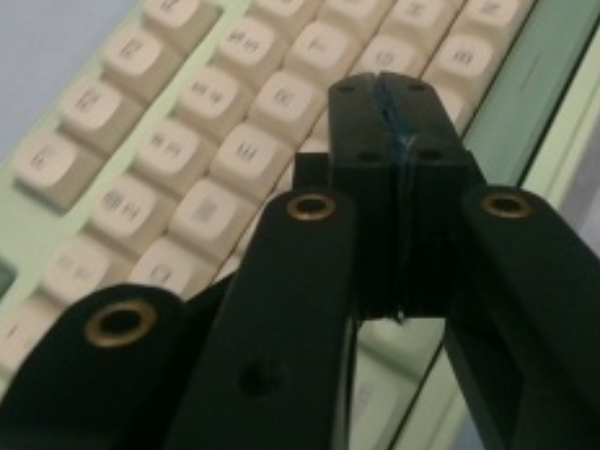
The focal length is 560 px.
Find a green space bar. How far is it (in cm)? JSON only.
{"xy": [508, 125], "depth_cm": 14.6}
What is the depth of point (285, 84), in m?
0.156
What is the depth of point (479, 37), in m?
0.159
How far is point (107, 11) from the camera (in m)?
0.222
